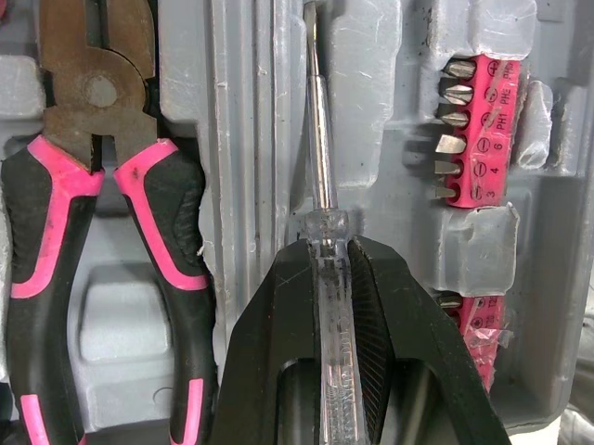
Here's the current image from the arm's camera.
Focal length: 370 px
Query: How far is the surface at x=77, y=278 from me, looking through this camera? Use millimeters.
Result: 105
Query: How far does the thin screwdriver at pixel x=322, y=177 lie from the point of view of this shot? Use millimeters.
Result: 104
Query: Estimate the camera's range to the pink bit holder at pixel x=484, y=103. Use millimeters.
Result: 115
Query: Could you estimate how far the surface at x=102, y=78 is from the camera? Use millimeters.
Result: 93
Query: Estimate depth: the surface at x=243, y=178. Use millimeters.
Result: 104
Query: What is the distance between the camera and the surface at x=287, y=75? Use millimeters.
Result: 101
Query: How far is the surface at x=23, y=262 from me, looking through this camera? Use millimeters.
Result: 96
